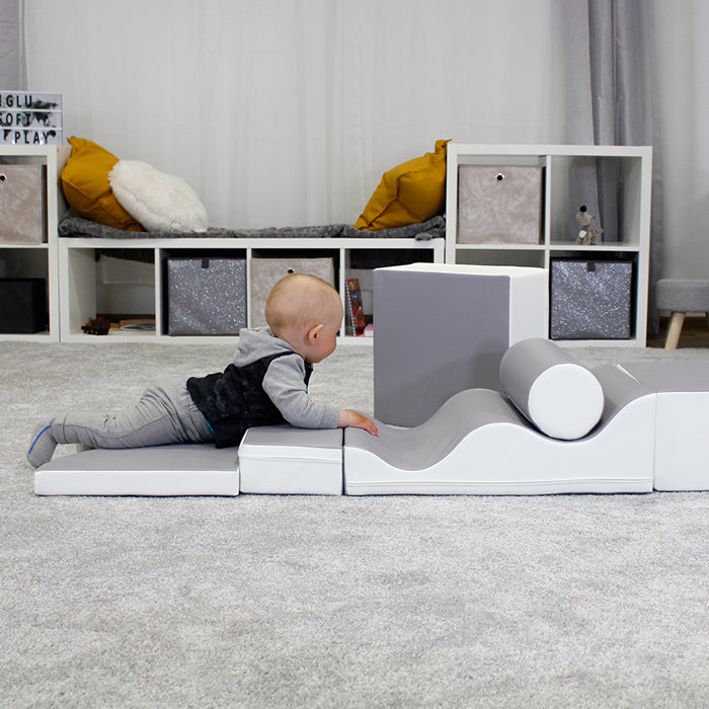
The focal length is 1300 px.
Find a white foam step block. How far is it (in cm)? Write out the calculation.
Pixel: (142, 472)
Opposite edges: (34, 476), (237, 468)
Apparent size = sqrt((237 - 34)^2 + (476 - 468)^2) = 203 px
Physical size: about 51.8 cm
Depth = focal length * physical size / apparent size = 1300 * 51.8 / 203 = 331.7 cm
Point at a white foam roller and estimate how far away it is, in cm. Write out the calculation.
Pixel: (551, 389)
Opposite edges: (508, 349), (593, 426)
Apparent size = sqrt((593 - 508)^2 + (426 - 349)^2) = 115 px
Physical size: about 29.2 cm
Depth = focal length * physical size / apparent size = 1300 * 29.2 / 115 = 330.1 cm
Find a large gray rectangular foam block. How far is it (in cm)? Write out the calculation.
Pixel: (447, 332)
Opposite edges: (374, 383), (544, 269)
Apparent size = sqrt((544 - 374)^2 + (383 - 269)^2) = 205 px
Physical size: about 63.7 cm
Depth = focal length * physical size / apparent size = 1300 * 63.7 / 205 = 404.0 cm
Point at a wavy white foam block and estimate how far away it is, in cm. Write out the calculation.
Pixel: (508, 451)
Opposite edges: (344, 463), (654, 432)
Apparent size = sqrt((654 - 344)^2 + (463 - 432)^2) = 312 px
Physical size: about 80.2 cm
Depth = focal length * physical size / apparent size = 1300 * 80.2 / 312 = 334.2 cm
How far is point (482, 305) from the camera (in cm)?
394.4
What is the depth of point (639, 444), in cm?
333.1
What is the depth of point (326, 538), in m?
3.06
